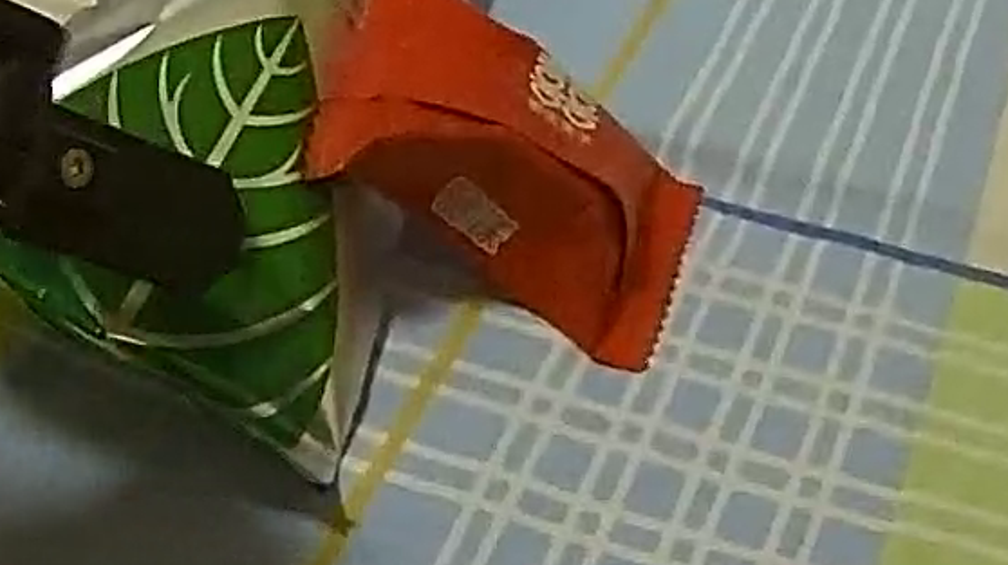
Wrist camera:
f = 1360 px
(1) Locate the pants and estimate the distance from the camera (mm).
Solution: I can't see the pants here.
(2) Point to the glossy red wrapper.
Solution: [528, 190]
